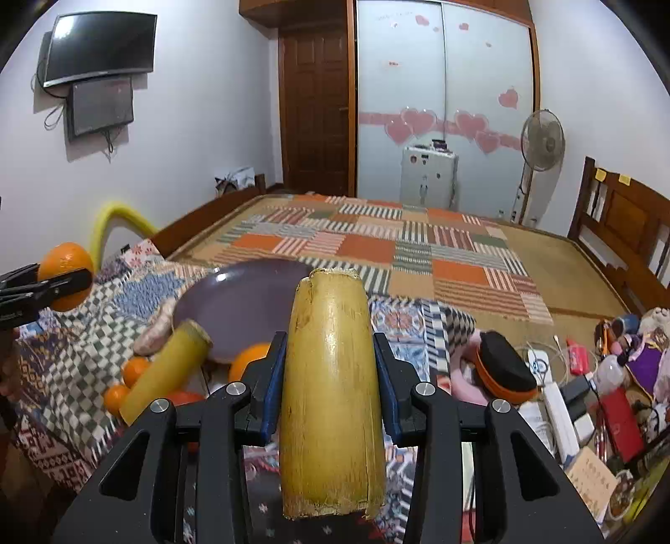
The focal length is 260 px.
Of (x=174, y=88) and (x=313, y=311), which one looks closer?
(x=313, y=311)

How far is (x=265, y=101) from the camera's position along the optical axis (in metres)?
2.25

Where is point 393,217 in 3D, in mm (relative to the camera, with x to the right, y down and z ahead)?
(291, -264, 1089)

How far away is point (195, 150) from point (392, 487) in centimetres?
204.4

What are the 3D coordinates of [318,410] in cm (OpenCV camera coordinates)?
(-0.3, 4.3, 7.6)

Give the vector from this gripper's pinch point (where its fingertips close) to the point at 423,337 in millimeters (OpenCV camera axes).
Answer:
(105, 29, 136)

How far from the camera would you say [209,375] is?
0.22m

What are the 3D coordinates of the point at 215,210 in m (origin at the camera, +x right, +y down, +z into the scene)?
(-0.502, -0.302, 1.066)

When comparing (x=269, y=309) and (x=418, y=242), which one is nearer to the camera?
(x=269, y=309)

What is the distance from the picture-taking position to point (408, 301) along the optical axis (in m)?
0.32

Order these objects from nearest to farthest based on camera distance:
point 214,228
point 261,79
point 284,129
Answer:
point 214,228, point 261,79, point 284,129

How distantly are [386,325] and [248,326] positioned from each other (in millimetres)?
155

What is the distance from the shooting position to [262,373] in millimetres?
86

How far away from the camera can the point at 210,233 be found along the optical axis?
1.00 metres

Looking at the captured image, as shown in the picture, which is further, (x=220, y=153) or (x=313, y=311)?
(x=220, y=153)

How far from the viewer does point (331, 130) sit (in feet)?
7.88

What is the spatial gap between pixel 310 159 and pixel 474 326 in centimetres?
268.8

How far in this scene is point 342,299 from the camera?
4.23 inches

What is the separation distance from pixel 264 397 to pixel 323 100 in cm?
287.2

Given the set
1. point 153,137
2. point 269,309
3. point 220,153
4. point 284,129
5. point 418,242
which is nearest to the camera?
point 269,309

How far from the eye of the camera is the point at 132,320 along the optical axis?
28.8 centimetres

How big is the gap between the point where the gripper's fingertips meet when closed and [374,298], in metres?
0.21

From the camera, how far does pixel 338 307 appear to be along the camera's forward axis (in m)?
0.10

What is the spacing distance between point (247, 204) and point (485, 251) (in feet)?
3.73

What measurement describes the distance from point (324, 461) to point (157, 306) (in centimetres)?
35.3

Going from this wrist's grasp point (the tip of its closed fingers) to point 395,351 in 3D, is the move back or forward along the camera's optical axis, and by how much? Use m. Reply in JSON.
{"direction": "forward", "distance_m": 0.122}

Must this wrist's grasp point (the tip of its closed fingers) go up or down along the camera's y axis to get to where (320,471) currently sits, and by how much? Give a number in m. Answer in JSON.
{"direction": "down", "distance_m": 0.022}
